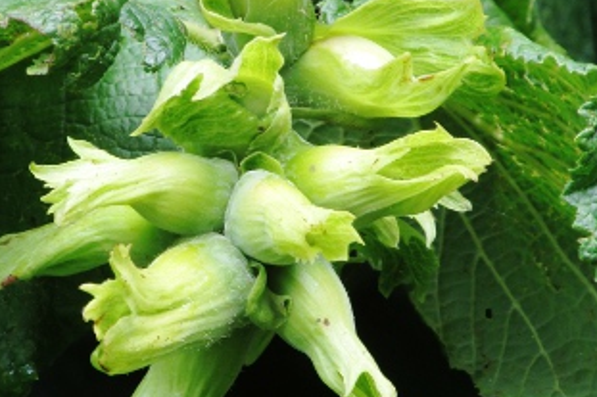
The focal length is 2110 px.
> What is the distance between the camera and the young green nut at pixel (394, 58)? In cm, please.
30.2cm
